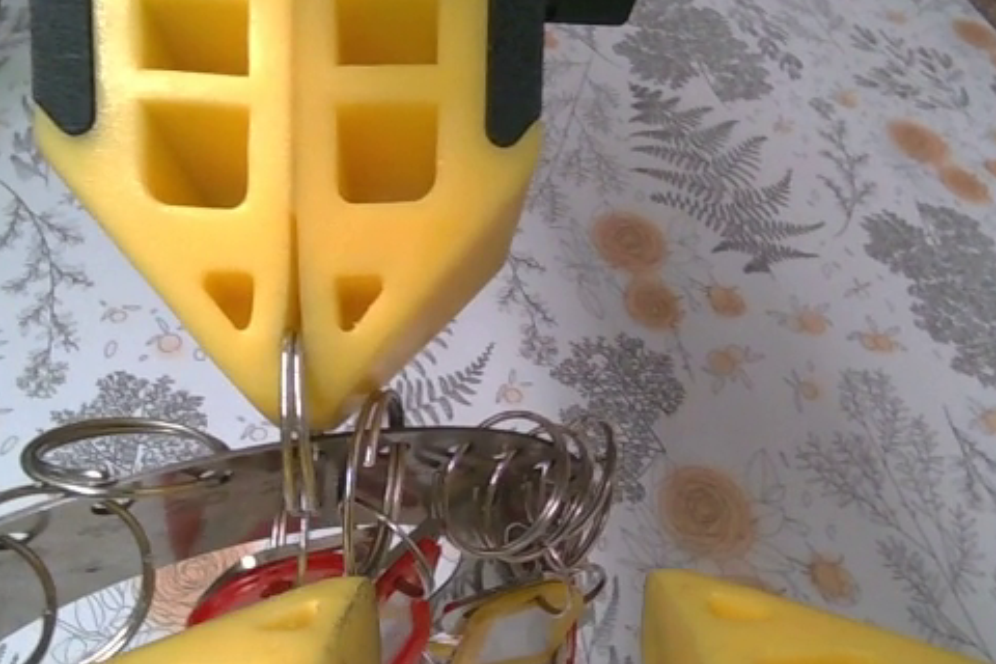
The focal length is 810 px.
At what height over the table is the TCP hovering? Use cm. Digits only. 19.6
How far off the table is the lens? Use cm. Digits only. 28.9
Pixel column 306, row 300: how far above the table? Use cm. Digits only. 22.2
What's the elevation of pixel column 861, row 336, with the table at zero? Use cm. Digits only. 0.0
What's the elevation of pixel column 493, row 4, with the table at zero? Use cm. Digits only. 24.4
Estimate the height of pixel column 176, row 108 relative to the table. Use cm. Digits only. 23.4
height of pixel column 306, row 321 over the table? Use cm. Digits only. 22.1
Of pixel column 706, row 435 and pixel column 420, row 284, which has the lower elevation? pixel column 706, row 435
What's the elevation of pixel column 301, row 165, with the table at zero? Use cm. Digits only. 23.1
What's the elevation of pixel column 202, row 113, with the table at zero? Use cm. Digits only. 23.3
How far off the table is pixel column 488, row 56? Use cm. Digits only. 24.1
